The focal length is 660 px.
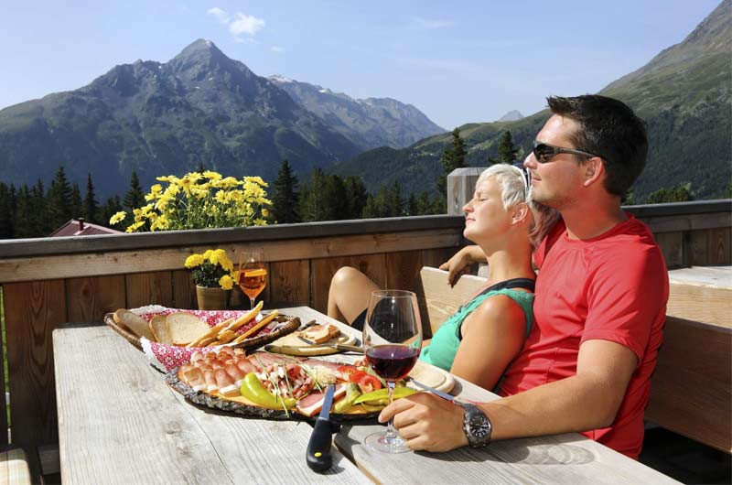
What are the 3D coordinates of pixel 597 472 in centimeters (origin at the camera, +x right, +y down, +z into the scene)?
(43, 43, 121)

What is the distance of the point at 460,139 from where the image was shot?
71938 mm

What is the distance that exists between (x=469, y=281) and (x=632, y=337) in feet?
4.19

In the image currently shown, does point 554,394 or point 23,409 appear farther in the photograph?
point 23,409

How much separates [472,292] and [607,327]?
4.13 ft

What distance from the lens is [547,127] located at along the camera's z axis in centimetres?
202

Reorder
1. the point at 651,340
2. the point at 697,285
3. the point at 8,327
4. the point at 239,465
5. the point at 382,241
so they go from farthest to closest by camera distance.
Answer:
the point at 382,241, the point at 8,327, the point at 697,285, the point at 651,340, the point at 239,465

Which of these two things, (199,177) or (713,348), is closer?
(713,348)

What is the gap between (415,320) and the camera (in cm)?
142

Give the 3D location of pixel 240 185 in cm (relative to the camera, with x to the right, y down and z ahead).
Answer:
(-74, -34, 387)

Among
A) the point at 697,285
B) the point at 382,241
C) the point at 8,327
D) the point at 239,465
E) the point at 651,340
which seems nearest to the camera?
the point at 239,465

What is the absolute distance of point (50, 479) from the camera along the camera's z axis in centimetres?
300

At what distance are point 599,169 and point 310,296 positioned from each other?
1.93 metres

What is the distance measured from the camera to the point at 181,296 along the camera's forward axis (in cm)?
320

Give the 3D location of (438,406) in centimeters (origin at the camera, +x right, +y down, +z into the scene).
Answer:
(15, 33, 133)

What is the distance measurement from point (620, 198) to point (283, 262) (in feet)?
6.23

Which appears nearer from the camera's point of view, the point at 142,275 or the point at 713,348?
the point at 713,348

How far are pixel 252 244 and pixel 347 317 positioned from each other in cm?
62

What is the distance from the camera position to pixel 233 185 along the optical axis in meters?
3.65

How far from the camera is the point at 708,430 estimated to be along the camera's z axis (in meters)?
1.92

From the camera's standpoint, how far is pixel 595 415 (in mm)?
1496

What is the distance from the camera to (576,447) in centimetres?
134

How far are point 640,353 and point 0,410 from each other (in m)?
2.68
